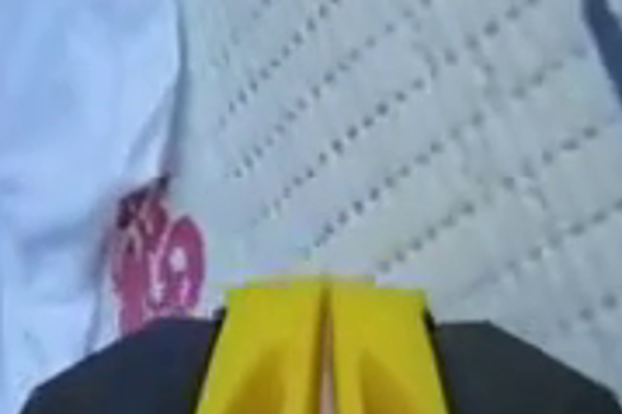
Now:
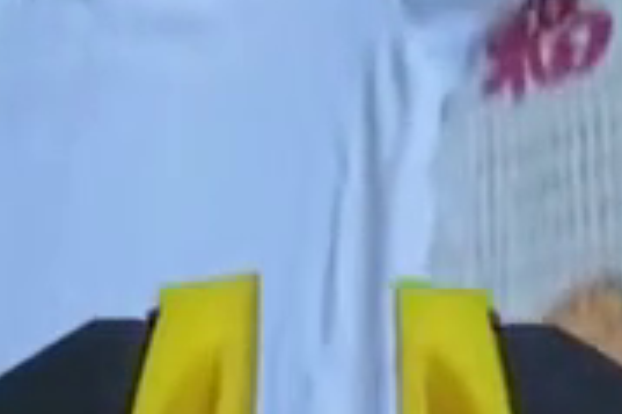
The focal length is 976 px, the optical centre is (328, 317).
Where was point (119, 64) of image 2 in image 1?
out of view
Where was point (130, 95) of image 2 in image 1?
out of view
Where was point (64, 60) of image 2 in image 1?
out of view
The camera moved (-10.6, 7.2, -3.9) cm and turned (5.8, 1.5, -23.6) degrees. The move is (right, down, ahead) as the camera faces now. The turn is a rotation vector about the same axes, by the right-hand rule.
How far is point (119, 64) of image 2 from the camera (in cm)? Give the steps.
Match in image 1: out of view, so can't triangulate
Estimated depth ≈ 42.8 cm
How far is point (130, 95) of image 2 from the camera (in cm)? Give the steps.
Match in image 1: out of view, so can't triangulate
Estimated depth ≈ 41.1 cm
